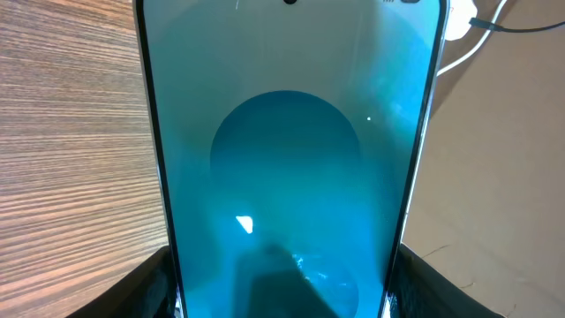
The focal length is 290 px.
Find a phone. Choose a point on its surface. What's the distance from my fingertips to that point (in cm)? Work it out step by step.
Where the fingertips would meet: at (280, 261), depth ~ 9.5 cm
Phone: at (289, 80), depth ~ 6.6 cm
Forward = object depth - fingertip depth = 6.6 - 9.5 = -2.9 cm
Right of the fingertips ~ 0.2 cm
Down from the fingertips ~ -5.2 cm
Distance = sqrt(forward**2 + right**2 + down**2) = sqrt((-2.9)**2 + 0.2**2 + (-5.2)**2) = 6.0 cm
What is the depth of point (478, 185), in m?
0.709
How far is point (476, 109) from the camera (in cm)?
70.0
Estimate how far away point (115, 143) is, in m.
0.210
